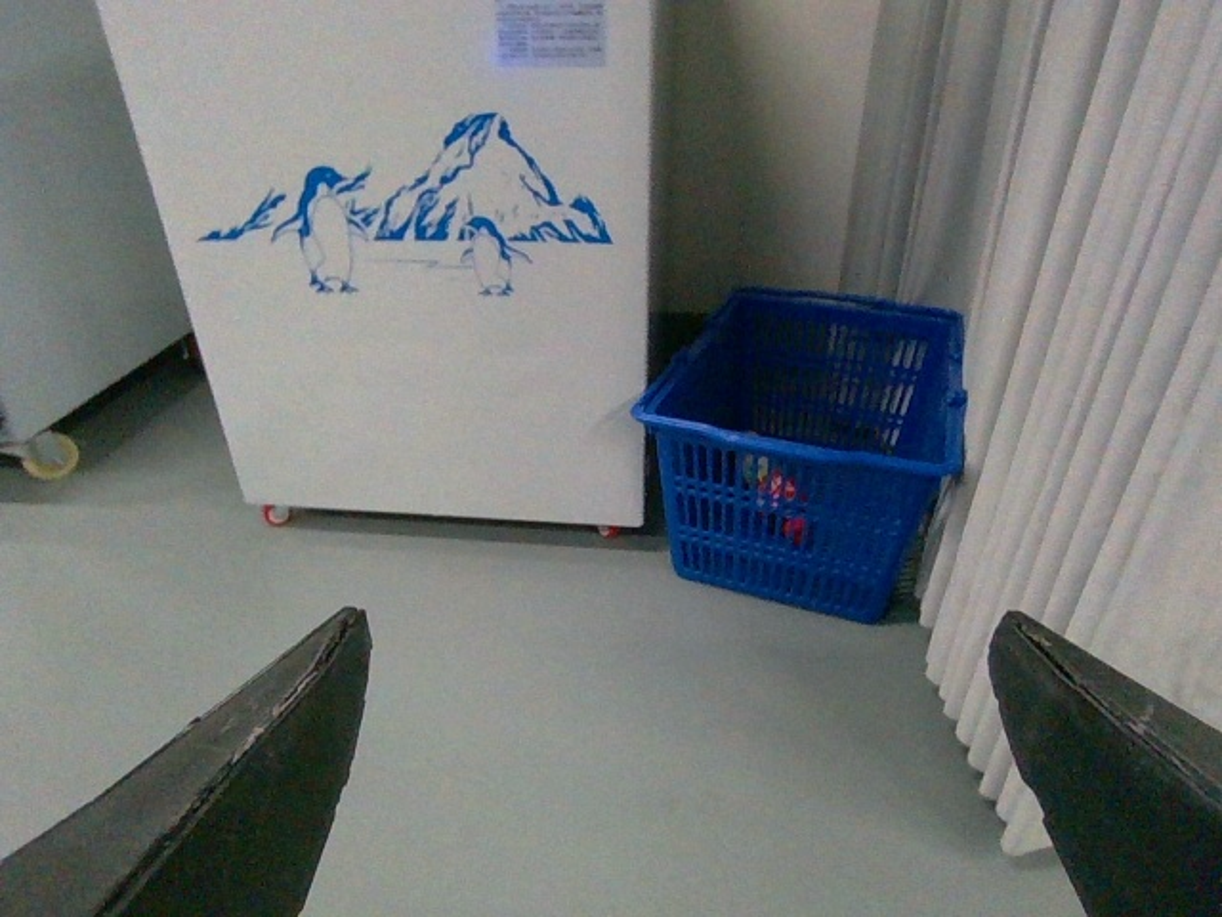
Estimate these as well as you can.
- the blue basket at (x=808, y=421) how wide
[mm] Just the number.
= 322
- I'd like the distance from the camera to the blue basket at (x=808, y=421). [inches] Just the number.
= 43.7
